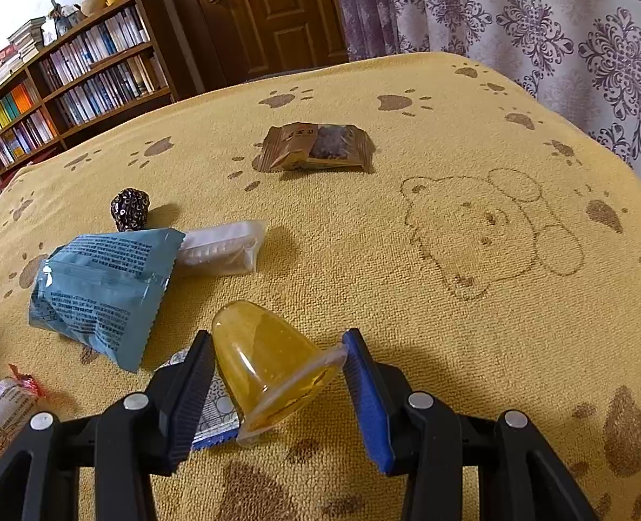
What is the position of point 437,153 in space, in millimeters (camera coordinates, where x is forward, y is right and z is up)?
(227, 88, 77)

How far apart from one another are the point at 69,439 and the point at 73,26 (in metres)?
1.902

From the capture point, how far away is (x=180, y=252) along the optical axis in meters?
0.174

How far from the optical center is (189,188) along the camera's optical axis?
0.825 feet

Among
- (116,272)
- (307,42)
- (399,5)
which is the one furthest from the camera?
(307,42)

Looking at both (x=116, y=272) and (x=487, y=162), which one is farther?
(x=487, y=162)

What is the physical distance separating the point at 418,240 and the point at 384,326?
5.6 cm

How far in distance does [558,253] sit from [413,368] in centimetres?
10.8

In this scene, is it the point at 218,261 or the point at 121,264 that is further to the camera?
the point at 218,261

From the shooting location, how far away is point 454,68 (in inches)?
13.67

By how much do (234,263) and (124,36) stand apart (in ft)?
5.441

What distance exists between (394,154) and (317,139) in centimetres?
5.8

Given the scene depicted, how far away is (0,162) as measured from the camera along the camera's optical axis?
145.1cm

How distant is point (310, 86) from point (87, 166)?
12.07 inches

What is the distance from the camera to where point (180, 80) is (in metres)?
1.356

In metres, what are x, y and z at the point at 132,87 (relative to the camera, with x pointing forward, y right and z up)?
(1.311, -0.920, 0.876)

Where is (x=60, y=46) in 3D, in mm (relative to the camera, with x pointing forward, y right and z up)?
(1046, -1302, 1124)

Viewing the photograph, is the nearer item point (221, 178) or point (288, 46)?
point (221, 178)

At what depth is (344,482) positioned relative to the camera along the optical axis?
0.333 feet

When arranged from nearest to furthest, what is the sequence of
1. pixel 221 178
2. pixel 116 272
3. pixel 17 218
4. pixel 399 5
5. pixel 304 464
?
pixel 304 464 < pixel 116 272 < pixel 221 178 < pixel 17 218 < pixel 399 5

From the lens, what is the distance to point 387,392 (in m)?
0.081

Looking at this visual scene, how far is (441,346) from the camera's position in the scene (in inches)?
5.22

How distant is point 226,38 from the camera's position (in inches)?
52.58
